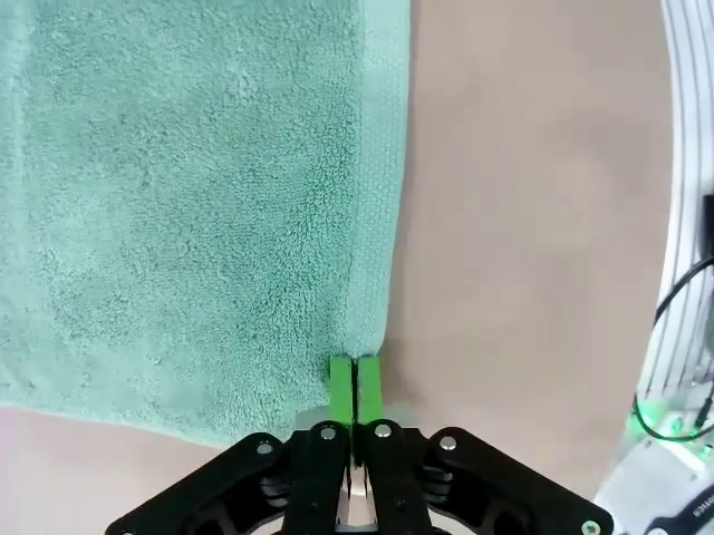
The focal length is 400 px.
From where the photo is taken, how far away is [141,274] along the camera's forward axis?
5.92 inches

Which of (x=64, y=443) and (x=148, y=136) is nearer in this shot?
(x=148, y=136)

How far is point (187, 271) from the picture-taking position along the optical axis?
5.96 inches

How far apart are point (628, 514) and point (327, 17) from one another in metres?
0.517

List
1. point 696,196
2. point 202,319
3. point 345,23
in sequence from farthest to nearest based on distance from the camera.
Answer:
point 696,196
point 202,319
point 345,23

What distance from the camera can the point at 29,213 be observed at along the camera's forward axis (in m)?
0.139

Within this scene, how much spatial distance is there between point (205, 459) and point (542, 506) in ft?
0.515

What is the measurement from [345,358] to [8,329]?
0.176 metres

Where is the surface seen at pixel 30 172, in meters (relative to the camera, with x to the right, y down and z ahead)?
(-0.146, -0.046, 0.135)

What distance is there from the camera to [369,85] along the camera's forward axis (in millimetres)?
139

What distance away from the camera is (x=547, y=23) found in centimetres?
13.5

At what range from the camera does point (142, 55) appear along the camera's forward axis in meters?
0.128

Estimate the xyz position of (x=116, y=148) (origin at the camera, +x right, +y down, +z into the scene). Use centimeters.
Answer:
(-9.6, -5.1, 13.7)

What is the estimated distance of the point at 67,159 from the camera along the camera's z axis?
13.6 centimetres

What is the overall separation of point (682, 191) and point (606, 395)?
10.50 inches

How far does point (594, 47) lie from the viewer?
138mm

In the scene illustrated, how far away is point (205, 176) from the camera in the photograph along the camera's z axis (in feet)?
0.468

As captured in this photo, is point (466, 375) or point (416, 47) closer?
point (416, 47)

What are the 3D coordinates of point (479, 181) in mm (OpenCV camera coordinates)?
(48, -37, 150)

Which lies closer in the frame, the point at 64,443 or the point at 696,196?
the point at 64,443

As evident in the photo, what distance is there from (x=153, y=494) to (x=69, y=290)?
0.119 metres

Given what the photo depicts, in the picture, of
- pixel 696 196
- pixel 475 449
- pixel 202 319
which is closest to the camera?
pixel 475 449

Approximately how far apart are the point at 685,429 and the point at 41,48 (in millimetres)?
621
